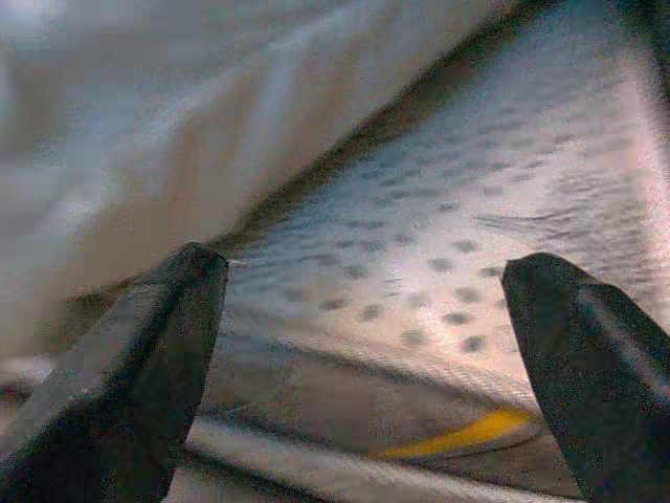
From where the picture was taken, the surface at (210, 132) is about 5.7 inches away.
The depth of the surface at (406, 323) is 6.1 inches.
Between the surface at (162, 60) and the surface at (392, 287), the distance is 4.2 inches.
Measured in 3D, the distance from the surface at (273, 194) to the surface at (617, 315) is 5.5 inches.
In camera coordinates, the surface at (558, 396) has a depth of 3.1 inches.
Depth-wise, of the surface at (392, 287) and the surface at (162, 60), the nearer is the surface at (162, 60).
From the viewpoint of this photo, the surface at (617, 315) is 2.7 inches away.
